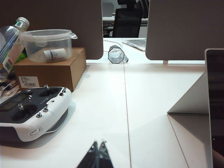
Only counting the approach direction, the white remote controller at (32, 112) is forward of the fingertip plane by 0.189 m.
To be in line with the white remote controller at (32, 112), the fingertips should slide 0.160 m left.
